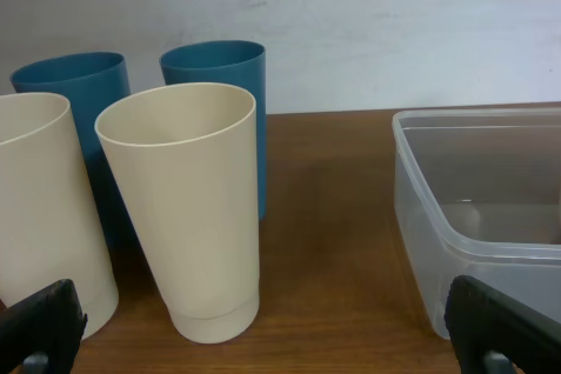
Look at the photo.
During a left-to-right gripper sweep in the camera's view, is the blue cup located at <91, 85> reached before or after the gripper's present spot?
before
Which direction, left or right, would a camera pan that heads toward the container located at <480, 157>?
right
